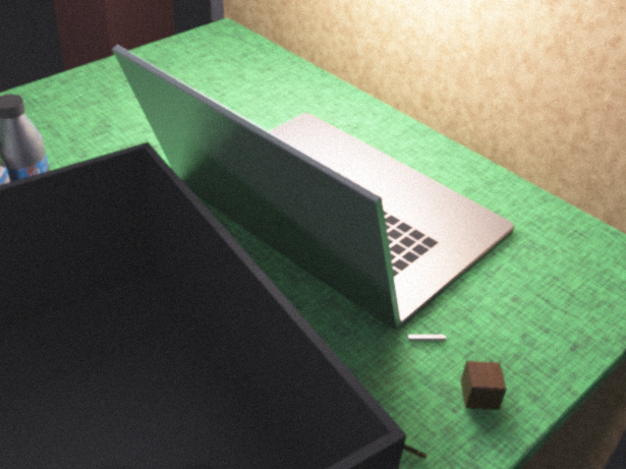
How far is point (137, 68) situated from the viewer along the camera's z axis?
0.770m

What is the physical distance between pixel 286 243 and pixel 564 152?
389 millimetres

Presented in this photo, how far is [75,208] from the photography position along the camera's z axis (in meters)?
0.723

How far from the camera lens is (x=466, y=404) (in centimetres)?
71.8

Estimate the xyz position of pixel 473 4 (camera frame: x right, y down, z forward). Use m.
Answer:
(0.207, -0.296, 0.964)

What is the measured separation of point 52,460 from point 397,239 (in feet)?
1.478

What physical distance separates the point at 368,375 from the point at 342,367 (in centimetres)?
22.0

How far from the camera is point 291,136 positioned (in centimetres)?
104.7

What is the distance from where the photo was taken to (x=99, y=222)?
75.0 centimetres

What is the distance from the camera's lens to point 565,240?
36.56 inches

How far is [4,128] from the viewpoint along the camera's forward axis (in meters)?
0.785

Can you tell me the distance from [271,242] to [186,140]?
15.3cm

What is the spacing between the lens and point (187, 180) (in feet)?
3.053

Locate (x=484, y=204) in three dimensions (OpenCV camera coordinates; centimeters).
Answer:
(22.2, -3.8, 97.4)

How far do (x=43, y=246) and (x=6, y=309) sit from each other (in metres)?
0.079

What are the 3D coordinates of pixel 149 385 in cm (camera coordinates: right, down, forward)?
(-15.8, 14.5, 71.7)

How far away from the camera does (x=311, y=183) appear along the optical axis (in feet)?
2.201
